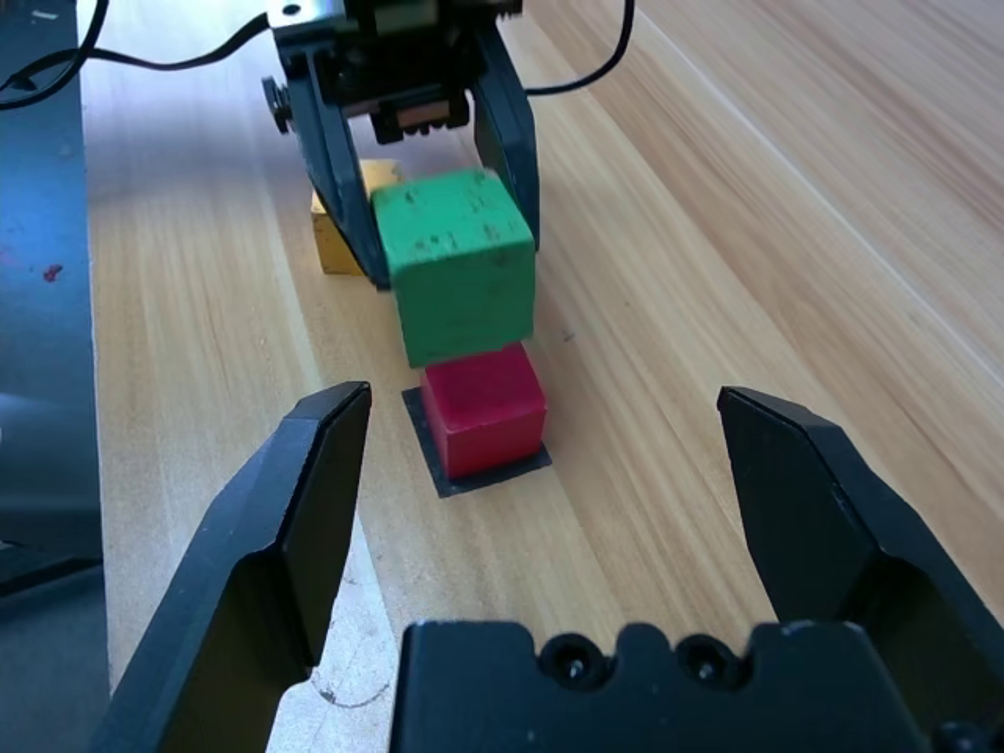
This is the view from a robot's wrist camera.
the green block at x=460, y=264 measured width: 4 cm.
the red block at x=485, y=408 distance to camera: 23 cm.
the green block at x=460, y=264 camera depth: 17 cm.
